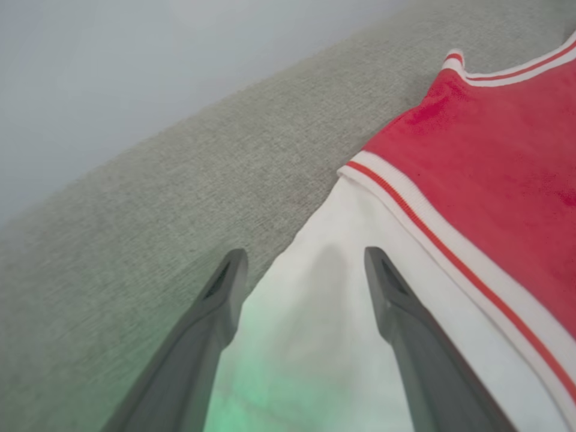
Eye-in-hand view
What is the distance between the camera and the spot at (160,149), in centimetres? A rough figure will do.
about 16 cm
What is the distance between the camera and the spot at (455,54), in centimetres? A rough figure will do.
about 19 cm
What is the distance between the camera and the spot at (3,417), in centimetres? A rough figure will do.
about 10 cm
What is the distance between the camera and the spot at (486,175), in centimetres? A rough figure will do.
about 14 cm
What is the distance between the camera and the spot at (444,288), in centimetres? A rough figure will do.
about 12 cm
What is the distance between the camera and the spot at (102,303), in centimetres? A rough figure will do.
about 12 cm
